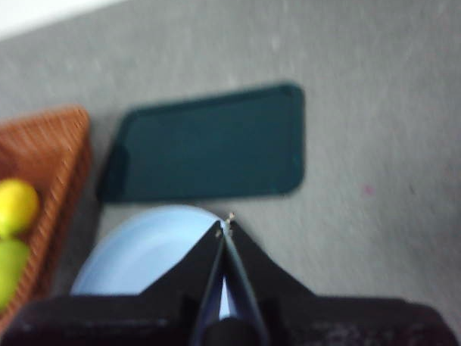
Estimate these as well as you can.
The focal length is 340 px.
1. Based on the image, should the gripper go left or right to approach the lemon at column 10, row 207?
left
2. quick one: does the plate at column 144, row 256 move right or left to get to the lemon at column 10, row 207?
left
